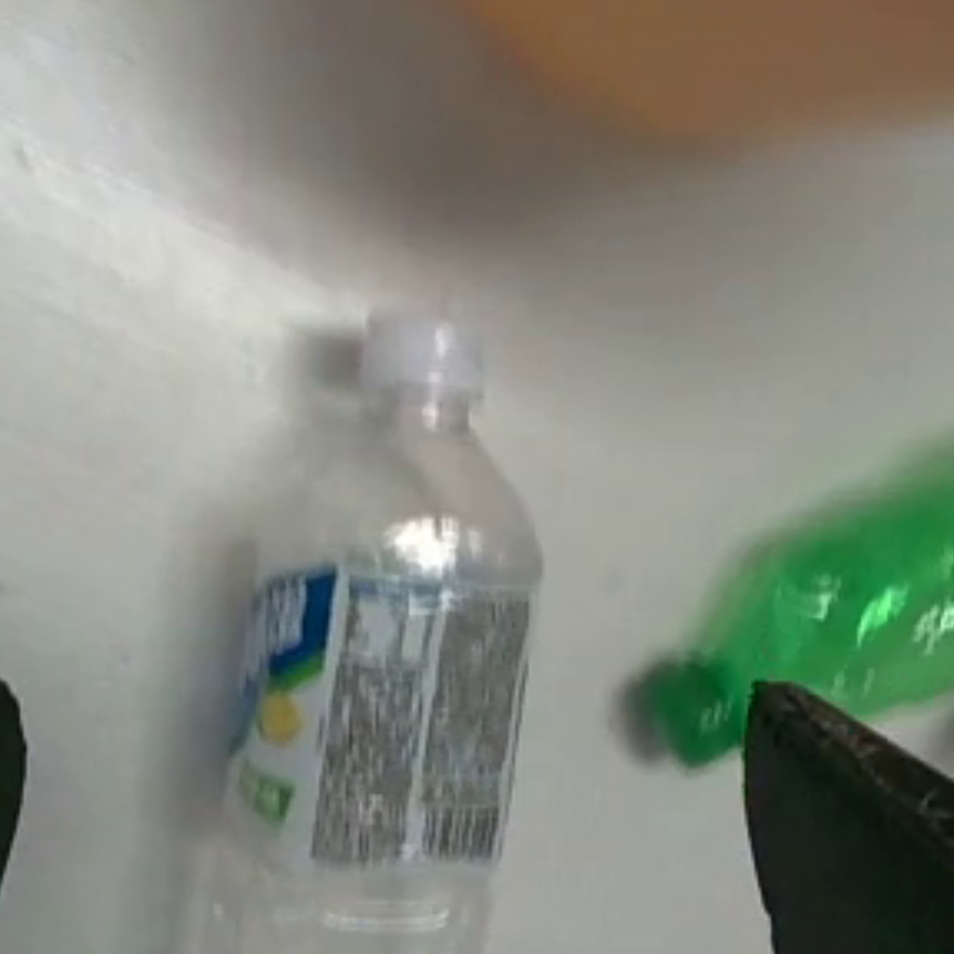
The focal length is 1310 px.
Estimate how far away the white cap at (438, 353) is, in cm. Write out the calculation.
True size ≈ 3.0 cm
Edges: (364, 351), (480, 355)
Apparent size = sqrt((480 - 364)^2 + (355 - 351)^2) = 116 px
Depth = focal length * true size / apparent size = 1310 * 3.0 / 116 = 33.9 cm
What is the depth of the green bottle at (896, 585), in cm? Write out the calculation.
True size ≈ 6.6 cm
Edges: (849, 495), (951, 689)
Apparent size = sqrt((951 - 849)^2 + (689 - 495)^2) = 219 px
Depth = focal length * true size / apparent size = 1310 * 6.6 / 219 = 39.5 cm
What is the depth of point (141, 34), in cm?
31.5
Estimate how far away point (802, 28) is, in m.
0.245
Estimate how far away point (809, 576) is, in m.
0.379
